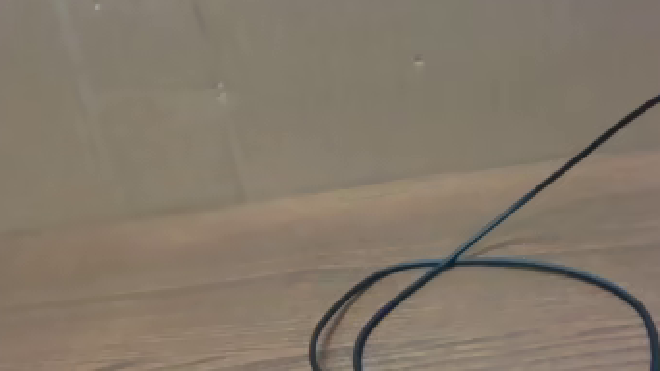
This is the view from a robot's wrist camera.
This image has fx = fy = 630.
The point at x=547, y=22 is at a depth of 57 cm.
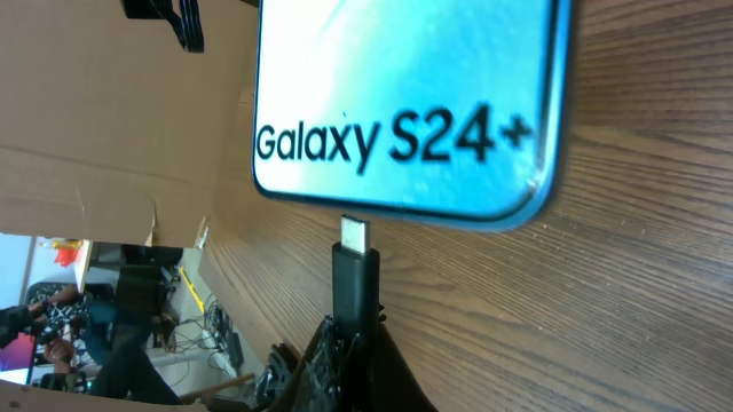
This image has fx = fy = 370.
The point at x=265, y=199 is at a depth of 66 cm.
